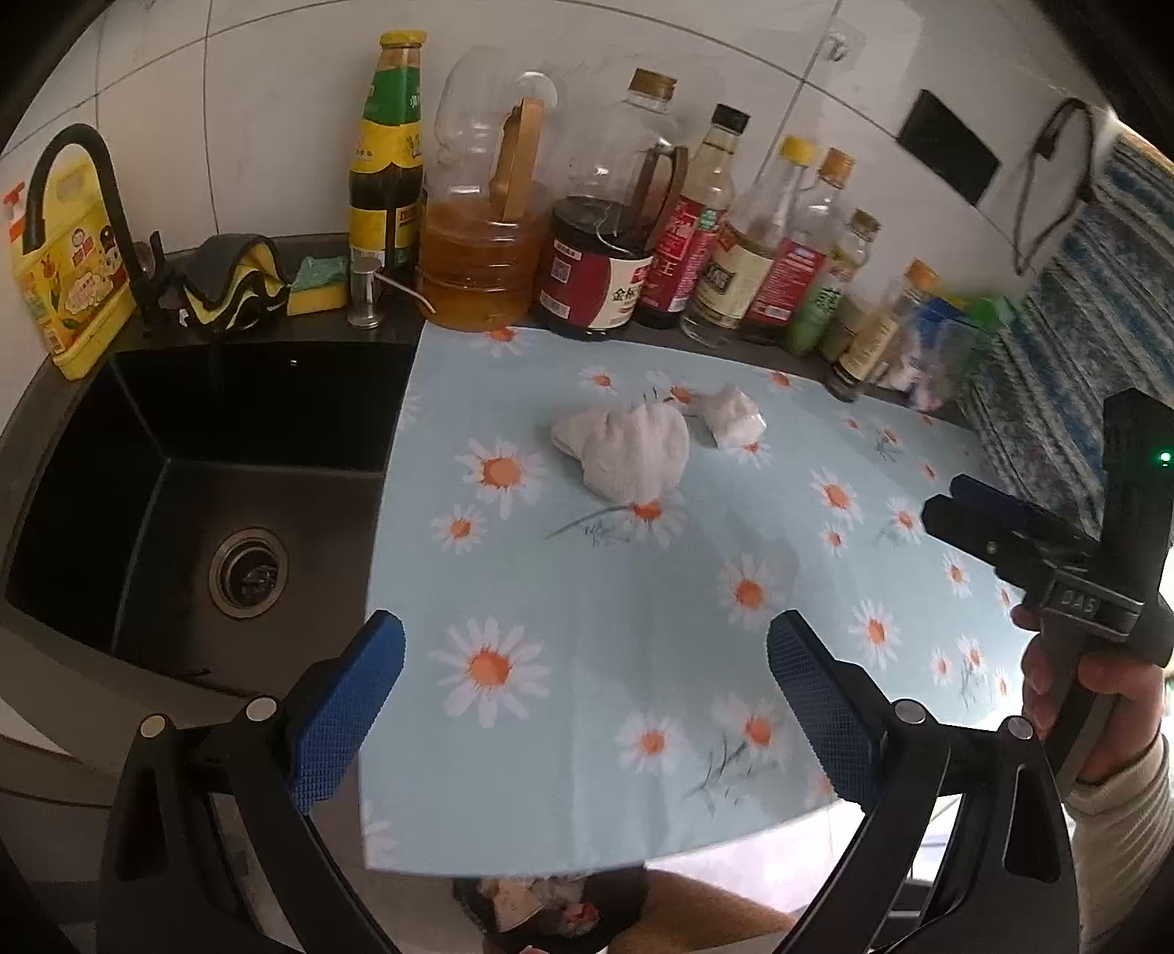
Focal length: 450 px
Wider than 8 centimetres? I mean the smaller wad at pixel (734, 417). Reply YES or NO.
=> NO
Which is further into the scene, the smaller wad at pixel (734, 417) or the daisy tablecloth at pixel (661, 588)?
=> The smaller wad is farther.
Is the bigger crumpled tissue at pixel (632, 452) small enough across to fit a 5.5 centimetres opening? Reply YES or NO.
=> NO
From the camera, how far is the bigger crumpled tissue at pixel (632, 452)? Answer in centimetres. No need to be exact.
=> The depth is 29 centimetres.
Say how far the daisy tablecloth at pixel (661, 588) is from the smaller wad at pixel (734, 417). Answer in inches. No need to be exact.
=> 6 inches
